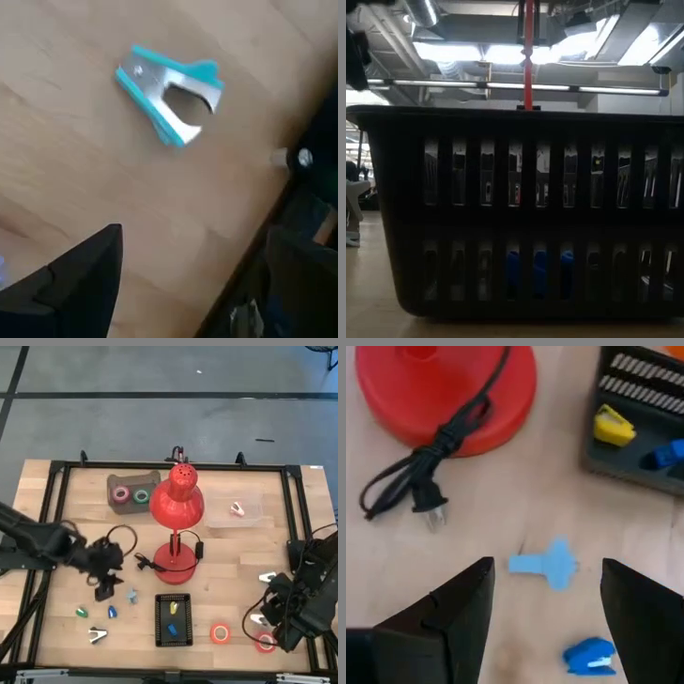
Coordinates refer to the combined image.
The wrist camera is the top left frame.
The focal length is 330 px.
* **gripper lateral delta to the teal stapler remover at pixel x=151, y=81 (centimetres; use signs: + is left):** 2
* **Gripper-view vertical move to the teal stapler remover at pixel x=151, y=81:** up
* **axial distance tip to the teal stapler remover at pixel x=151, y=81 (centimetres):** 9
